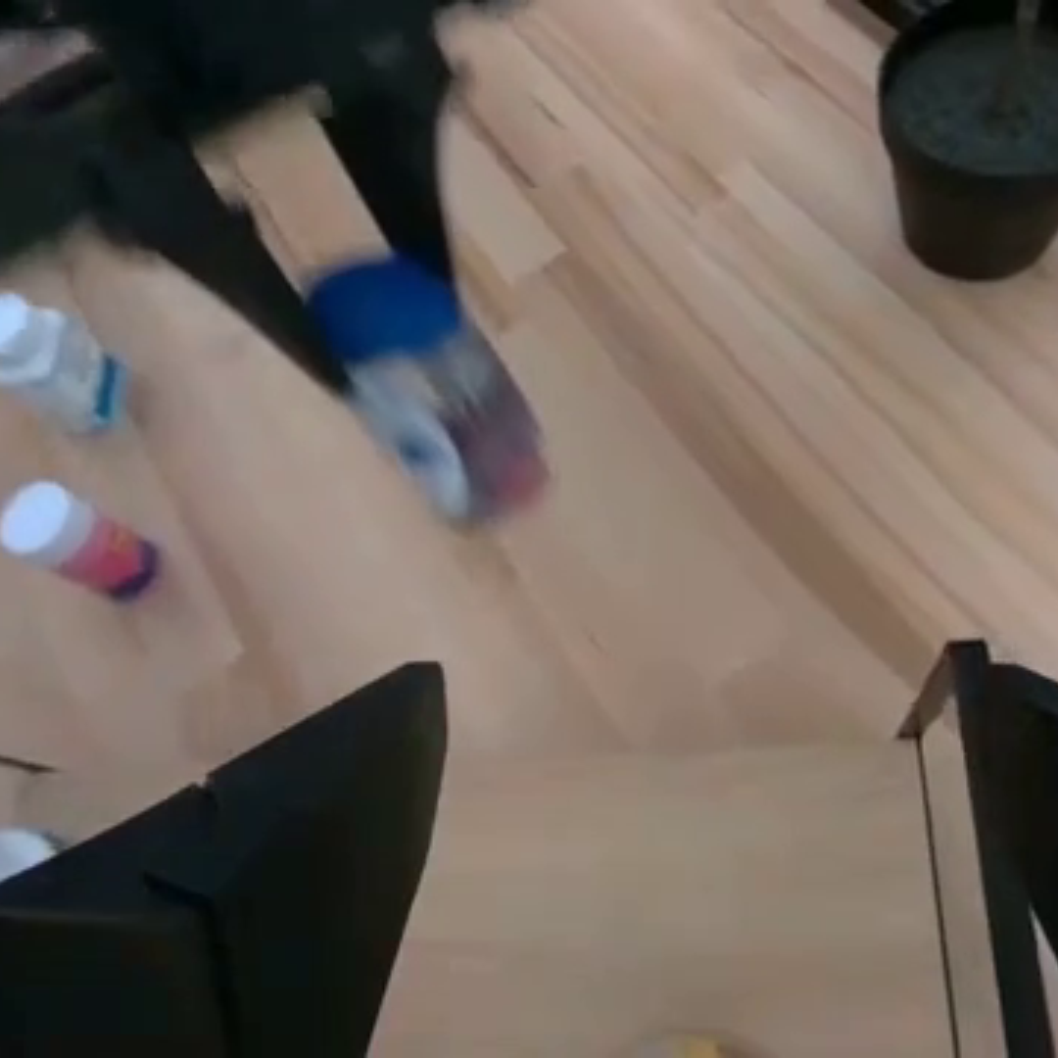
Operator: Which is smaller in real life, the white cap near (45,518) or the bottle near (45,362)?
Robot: white cap
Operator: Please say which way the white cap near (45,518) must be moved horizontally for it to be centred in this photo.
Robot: right
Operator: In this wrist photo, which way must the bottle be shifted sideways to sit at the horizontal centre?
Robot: right
